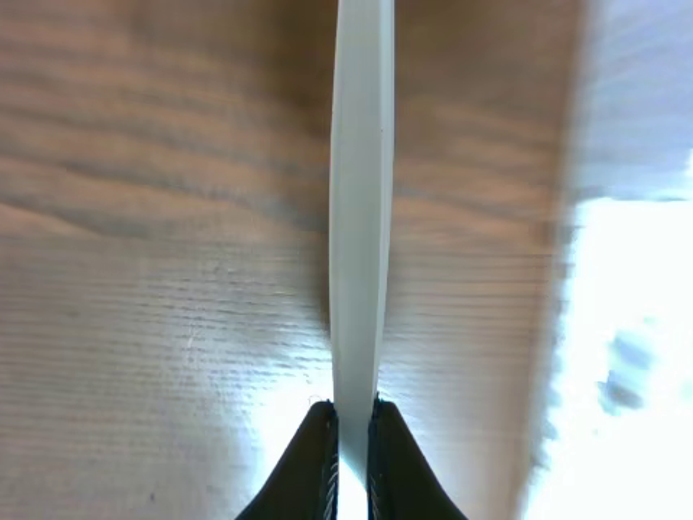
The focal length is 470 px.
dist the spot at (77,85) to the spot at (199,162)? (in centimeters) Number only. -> 5
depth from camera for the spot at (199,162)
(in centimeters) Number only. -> 17
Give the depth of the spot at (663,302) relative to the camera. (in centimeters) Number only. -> 19
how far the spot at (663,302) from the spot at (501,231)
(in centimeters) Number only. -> 8
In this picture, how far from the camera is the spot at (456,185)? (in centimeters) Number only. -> 18
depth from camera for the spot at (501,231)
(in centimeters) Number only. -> 18
